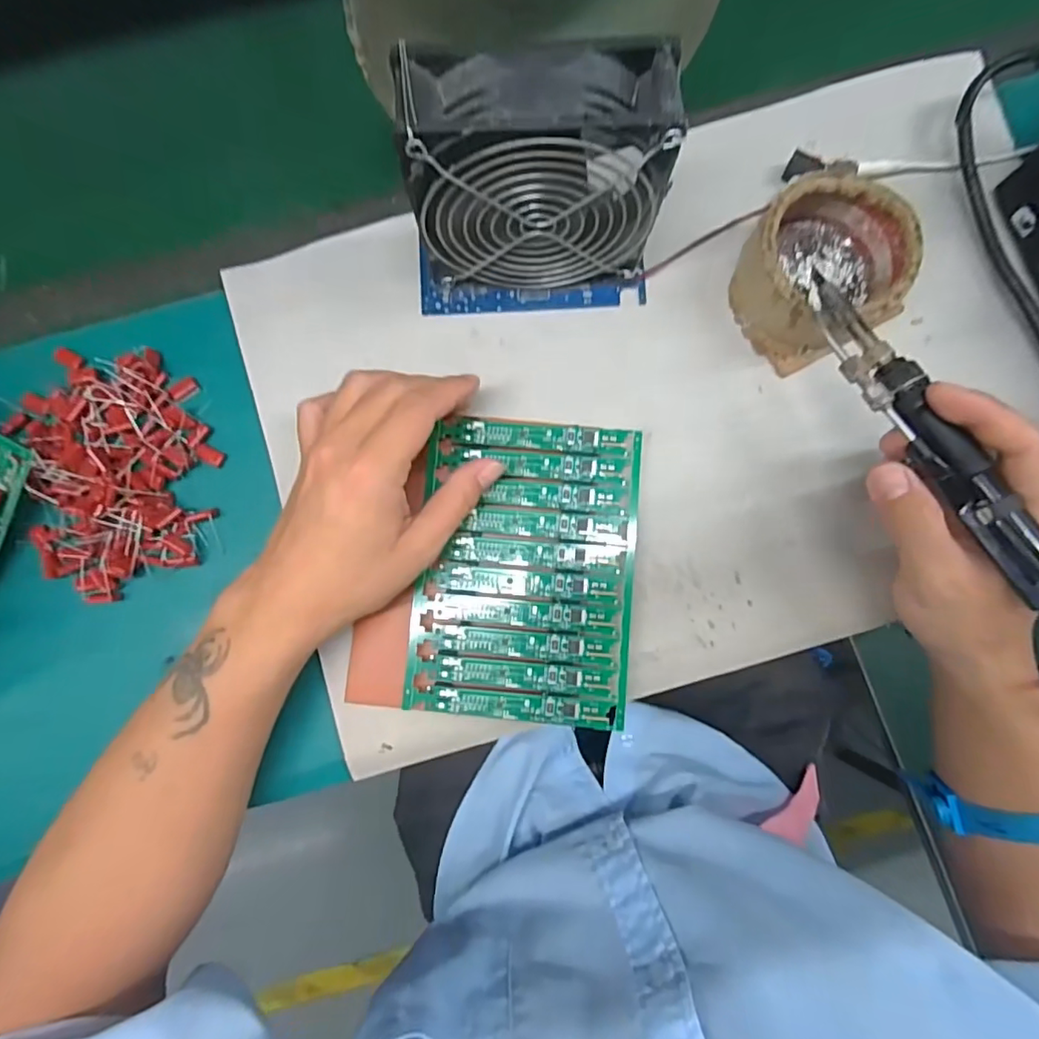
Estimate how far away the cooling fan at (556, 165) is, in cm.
28.1
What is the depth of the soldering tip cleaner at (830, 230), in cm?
31.3
